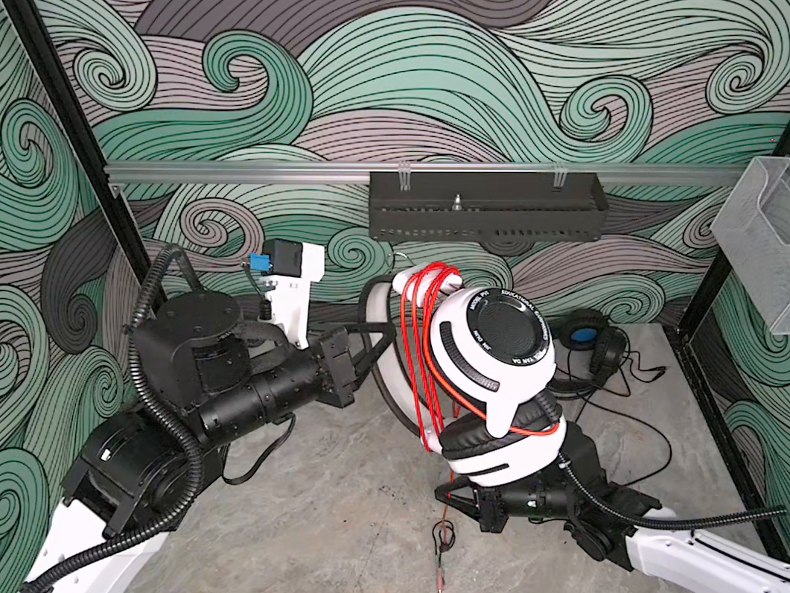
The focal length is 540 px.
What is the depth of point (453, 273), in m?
0.438
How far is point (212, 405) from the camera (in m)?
0.416
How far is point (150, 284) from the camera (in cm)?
37.3
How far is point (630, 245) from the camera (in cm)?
113.2
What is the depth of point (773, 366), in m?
1.019
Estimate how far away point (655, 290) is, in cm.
122.7
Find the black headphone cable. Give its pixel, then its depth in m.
(661, 369), 1.173 m
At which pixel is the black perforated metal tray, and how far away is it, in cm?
(540, 207), 99.2 cm
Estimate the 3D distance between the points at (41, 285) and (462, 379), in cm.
77.8
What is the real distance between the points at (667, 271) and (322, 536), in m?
0.912
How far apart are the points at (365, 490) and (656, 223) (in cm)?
78.2
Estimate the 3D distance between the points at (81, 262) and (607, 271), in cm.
103.6
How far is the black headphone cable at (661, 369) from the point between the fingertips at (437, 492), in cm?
67.7
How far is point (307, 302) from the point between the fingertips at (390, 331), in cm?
10.4
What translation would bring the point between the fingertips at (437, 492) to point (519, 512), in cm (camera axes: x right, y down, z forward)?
10.0, 0.9, -7.2
